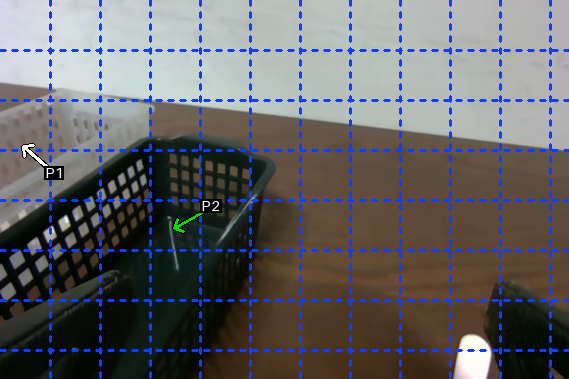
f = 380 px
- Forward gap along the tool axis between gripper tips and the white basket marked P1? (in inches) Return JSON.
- {"estimate_in": 10.6}
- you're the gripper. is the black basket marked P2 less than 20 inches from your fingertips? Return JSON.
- {"estimate": true}
